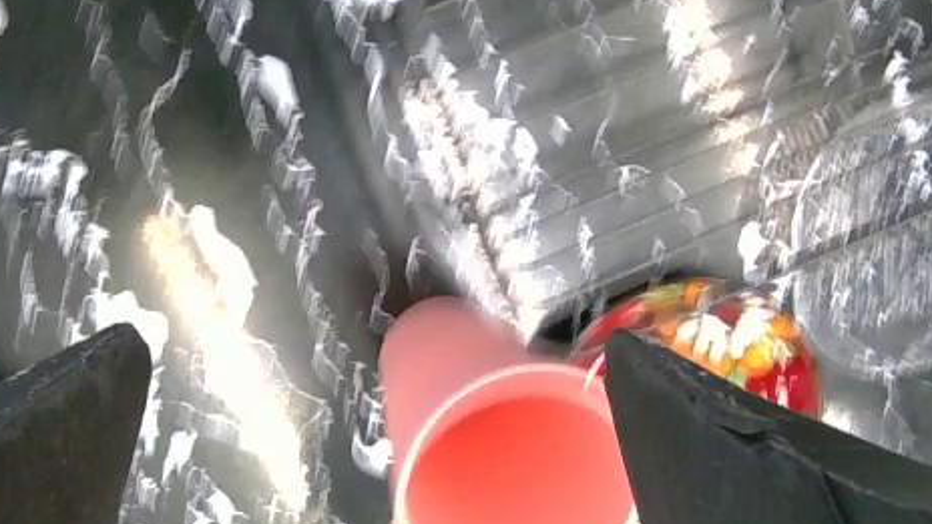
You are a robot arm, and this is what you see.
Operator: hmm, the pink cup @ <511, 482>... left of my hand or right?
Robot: Right
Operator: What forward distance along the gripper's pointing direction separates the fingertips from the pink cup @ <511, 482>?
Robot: About 1.9 in
